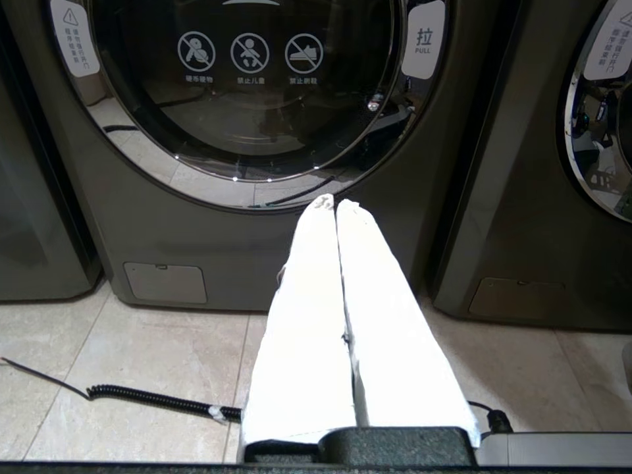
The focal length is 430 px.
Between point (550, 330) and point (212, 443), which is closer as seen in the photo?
point (212, 443)

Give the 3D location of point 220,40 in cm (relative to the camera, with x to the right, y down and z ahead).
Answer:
(-13.1, -26.8, 59.0)

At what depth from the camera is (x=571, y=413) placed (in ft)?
2.673

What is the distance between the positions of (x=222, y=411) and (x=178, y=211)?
366 millimetres

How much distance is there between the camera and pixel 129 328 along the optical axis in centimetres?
91.1

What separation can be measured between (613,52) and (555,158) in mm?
158

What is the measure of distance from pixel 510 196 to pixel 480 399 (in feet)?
1.262

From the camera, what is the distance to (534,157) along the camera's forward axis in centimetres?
69.4

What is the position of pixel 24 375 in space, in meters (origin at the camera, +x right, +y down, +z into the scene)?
(-0.571, 0.271, 0.818)

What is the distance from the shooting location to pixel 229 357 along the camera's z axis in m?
0.878

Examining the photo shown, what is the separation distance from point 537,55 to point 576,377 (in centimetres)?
62.3

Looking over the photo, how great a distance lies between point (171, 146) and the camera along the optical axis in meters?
0.681

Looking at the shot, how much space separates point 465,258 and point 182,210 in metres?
0.540

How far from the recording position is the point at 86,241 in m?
0.912

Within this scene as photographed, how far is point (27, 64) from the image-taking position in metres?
0.613

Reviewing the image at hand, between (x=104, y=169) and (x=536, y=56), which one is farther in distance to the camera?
(x=104, y=169)

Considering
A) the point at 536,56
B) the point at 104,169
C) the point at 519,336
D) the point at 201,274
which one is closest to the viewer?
the point at 536,56

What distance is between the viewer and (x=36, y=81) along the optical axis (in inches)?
24.65

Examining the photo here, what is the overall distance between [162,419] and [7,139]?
551mm

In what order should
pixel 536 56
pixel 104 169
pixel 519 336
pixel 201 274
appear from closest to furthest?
1. pixel 536 56
2. pixel 104 169
3. pixel 201 274
4. pixel 519 336

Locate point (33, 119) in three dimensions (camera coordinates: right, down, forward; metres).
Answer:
(-0.474, -0.198, 0.709)

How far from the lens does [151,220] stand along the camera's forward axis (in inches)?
30.65

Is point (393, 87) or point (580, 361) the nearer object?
point (393, 87)
